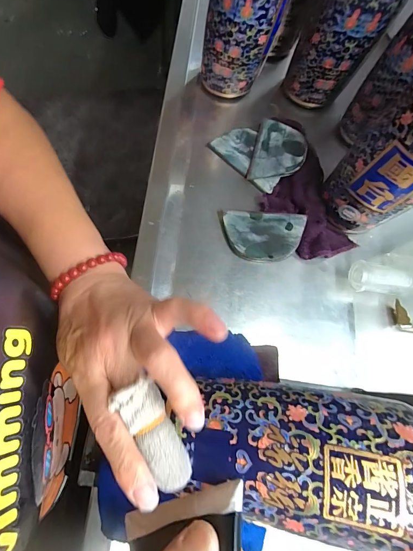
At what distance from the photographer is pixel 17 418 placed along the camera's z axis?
0.19m

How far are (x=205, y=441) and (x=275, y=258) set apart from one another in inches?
8.46

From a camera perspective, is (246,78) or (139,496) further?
(246,78)

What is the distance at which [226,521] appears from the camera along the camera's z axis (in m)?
0.18

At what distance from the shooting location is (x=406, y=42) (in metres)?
0.33

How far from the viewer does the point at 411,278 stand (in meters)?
0.35

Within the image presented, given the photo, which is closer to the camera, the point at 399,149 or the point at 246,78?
the point at 399,149

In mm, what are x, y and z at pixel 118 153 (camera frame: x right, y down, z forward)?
(-307, -418, 1040)

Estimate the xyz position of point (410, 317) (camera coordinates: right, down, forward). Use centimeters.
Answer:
(19.9, 4.0, 35.7)

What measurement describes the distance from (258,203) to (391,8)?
22.1 cm

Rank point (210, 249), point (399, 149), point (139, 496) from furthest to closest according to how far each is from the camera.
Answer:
point (210, 249) > point (399, 149) > point (139, 496)

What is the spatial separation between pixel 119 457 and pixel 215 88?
0.42 metres

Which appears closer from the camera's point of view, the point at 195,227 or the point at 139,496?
the point at 139,496

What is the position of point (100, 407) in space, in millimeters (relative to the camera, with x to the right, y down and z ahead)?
(-63, 75, 180)

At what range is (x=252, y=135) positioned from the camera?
1.317 ft

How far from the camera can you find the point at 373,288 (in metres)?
0.35

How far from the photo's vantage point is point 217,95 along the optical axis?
425 millimetres

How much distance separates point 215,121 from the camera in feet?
1.45

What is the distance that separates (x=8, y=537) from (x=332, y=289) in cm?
34.6

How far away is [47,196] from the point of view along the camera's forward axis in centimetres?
24.5

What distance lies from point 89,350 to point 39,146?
0.617 ft

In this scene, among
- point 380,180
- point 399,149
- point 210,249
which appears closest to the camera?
point 399,149

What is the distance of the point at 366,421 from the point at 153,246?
234 millimetres
